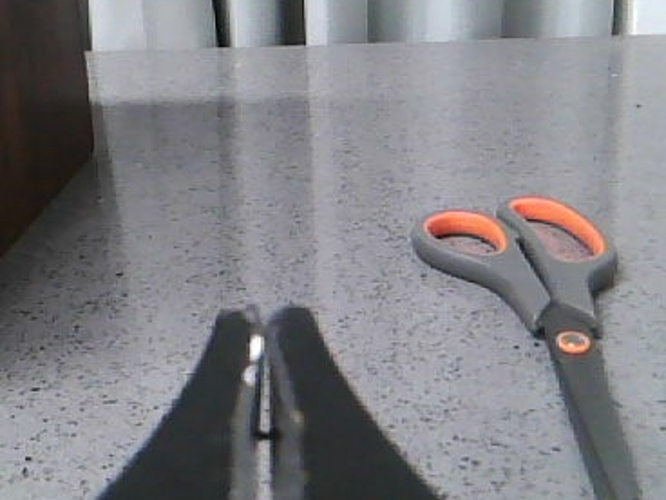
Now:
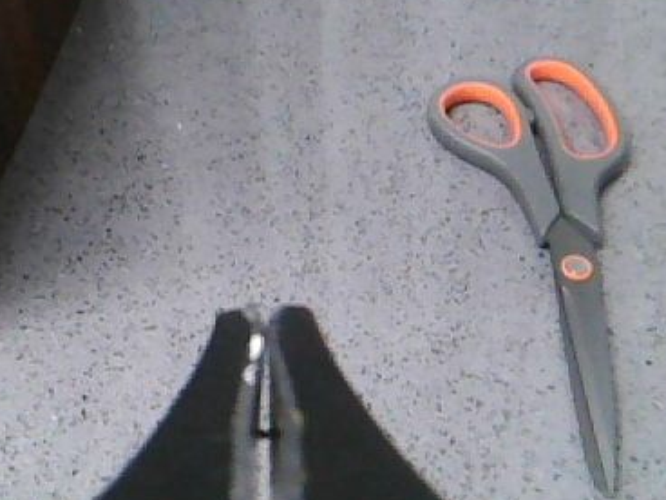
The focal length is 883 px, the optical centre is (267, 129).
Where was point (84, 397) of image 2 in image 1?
[27, 458]
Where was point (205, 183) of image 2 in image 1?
[183, 292]
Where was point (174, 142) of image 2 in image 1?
[155, 263]
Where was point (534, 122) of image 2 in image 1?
[520, 239]
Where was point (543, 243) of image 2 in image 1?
[537, 330]
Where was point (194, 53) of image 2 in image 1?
[182, 204]
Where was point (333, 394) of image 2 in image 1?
on the gripper
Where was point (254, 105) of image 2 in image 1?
[238, 239]
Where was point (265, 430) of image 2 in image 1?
on the gripper
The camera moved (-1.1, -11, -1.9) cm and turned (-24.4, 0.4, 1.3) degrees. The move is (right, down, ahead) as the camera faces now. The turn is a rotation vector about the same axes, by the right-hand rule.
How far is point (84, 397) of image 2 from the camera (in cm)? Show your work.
In image 1: (27, 458)
Lens distortion: small
Corrected for the turn = (27, 458) rotated by (24.4, -0.4, -1.3) degrees = (38, 73)
Shift in y = 73 - 397 = -324 px
Pixels from centre = 73 - 129 = -56 px
Depth = (focal length * move down - pixels from centre * move ahead) / shift = (883 * (-11) - (-56) * (-1.9)) / (-324) = (-9713 - 106.4) / (-324) = -9819.4 / (-324) = 30.3 cm
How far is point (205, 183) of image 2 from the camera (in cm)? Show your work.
In image 1: (183, 292)
Lens distortion: small
Corrected for the turn = (183, 292) rotated by (24.4, -0.4, -1.3) degrees = (175, -88)
Shift in y = -88 - 183 = -271 px
Pixels from centre = -88 - 129 = -217 px
Depth = (focal length * move down - pixels from centre * move ahead) / shift = (883 * (-11) - (-217) * (-1.9)) / (-271) = (-9713 - 412.3) / (-271) = -10125.3 / (-271) = 37.4 cm
